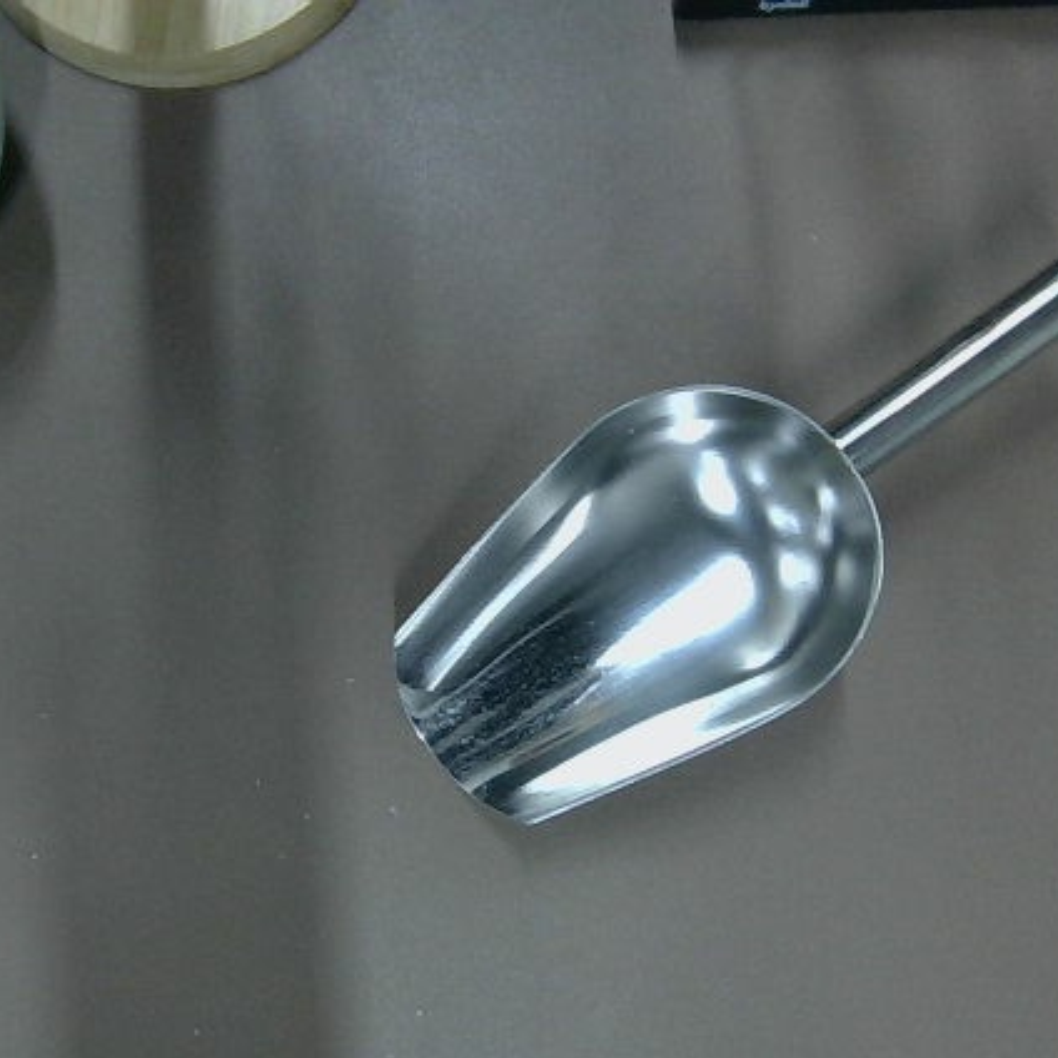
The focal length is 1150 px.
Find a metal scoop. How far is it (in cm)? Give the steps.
Position in the image: (677, 585)
Endpoints: (674, 389), (877, 592)
Size in the image = √((877 − 674)² + (592 − 389)²) = 287 px
Real size ≈ 7.9 cm
Distance from the camera = focal length × real size / size in the image = 1150 × 7.9 / 287 = 31.7 cm
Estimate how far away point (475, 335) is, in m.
0.367
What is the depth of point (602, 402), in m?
0.364
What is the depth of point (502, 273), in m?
0.367
